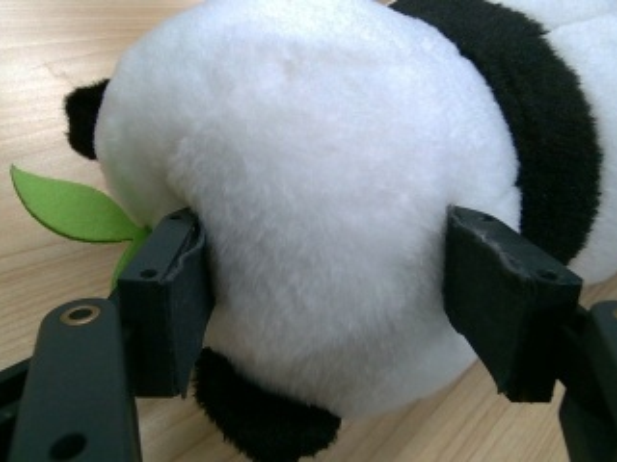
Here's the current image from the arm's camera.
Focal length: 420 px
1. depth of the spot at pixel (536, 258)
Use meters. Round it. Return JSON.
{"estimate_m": 0.08}
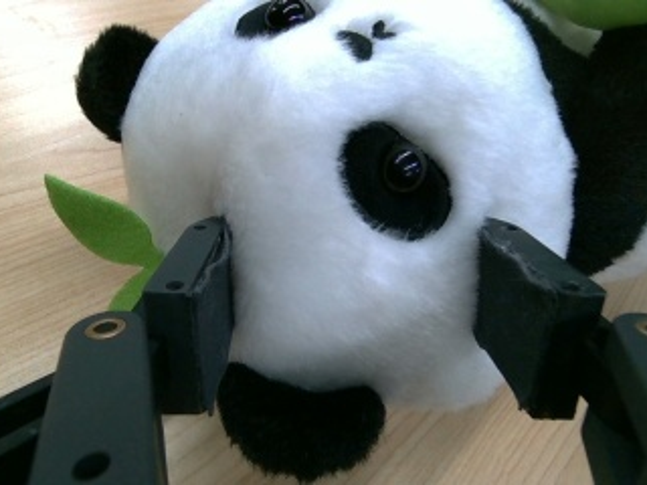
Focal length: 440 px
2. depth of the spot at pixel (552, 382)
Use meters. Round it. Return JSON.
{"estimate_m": 0.07}
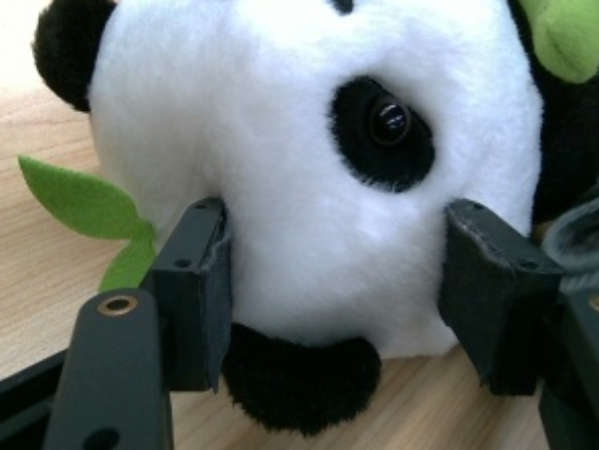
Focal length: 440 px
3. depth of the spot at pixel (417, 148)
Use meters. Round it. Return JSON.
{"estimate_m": 0.10}
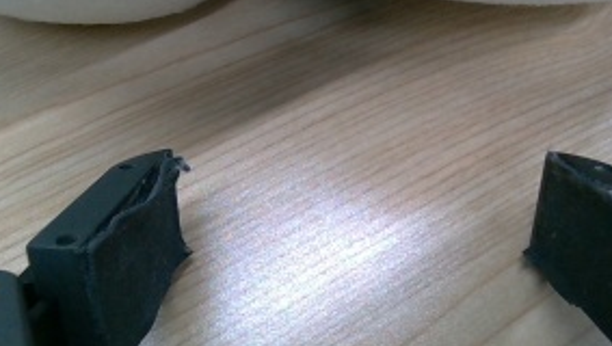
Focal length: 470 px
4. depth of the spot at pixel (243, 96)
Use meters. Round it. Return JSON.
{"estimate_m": 0.12}
